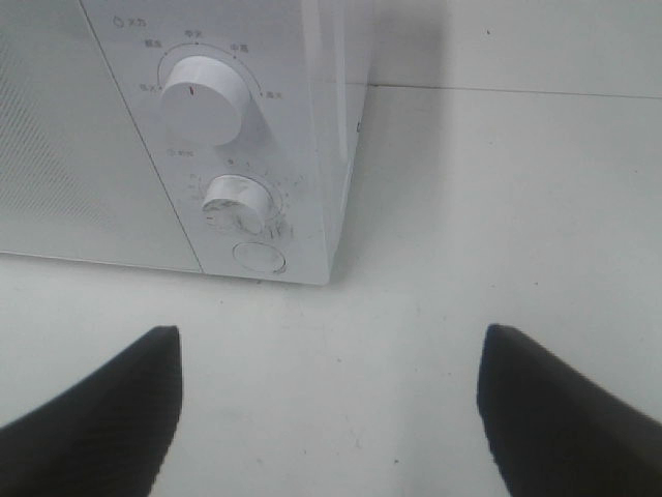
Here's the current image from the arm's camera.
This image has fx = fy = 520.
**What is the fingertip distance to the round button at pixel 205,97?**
14.5cm.

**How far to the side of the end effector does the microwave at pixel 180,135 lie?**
6.8cm to the left.

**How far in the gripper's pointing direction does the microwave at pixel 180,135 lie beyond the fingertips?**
14.3cm.

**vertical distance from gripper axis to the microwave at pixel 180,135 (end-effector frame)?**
2.6cm up.

